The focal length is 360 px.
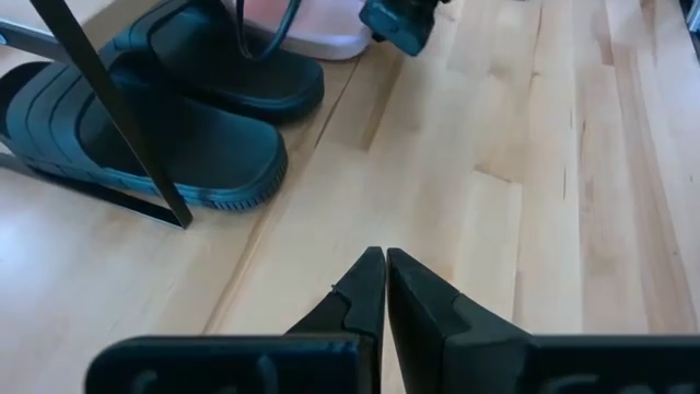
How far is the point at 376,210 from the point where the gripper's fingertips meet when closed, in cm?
16.3

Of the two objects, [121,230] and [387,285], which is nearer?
[387,285]

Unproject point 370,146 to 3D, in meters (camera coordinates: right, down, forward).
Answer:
(0.015, -0.047, 0.305)

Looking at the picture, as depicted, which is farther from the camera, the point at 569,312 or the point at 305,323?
the point at 569,312

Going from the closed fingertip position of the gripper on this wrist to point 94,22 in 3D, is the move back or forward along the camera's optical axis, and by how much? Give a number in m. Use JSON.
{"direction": "forward", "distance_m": 0.035}

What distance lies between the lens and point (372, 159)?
298 mm

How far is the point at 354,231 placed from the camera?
10.29 inches

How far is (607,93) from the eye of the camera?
1.184 feet

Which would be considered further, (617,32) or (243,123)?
(617,32)

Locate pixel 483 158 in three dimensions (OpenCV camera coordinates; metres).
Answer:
(0.113, -0.037, 0.306)

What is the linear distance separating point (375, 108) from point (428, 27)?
84 millimetres

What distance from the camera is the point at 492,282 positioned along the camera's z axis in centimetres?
24.7

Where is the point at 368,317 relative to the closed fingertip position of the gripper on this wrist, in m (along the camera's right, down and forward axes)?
(-0.007, 0.002, -0.046)

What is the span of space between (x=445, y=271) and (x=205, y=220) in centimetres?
17.7

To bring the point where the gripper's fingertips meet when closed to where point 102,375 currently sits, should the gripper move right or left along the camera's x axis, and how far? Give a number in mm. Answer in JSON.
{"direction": "left", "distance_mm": 36}

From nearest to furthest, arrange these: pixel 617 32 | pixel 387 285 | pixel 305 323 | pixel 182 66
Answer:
pixel 305 323
pixel 387 285
pixel 182 66
pixel 617 32

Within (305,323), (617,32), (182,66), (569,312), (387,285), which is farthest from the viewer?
(617,32)

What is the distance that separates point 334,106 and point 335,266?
154mm

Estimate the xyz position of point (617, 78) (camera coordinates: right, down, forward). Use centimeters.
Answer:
(28.4, -13.1, 37.6)

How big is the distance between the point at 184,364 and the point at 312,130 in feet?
0.937

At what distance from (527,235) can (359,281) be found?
23.0 centimetres

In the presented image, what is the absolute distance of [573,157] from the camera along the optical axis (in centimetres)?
31.3

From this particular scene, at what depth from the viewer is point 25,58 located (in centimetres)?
32.9

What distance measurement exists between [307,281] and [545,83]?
0.314 m

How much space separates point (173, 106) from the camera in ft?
0.913

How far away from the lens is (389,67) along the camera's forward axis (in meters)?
0.360

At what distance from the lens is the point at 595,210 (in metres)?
0.284
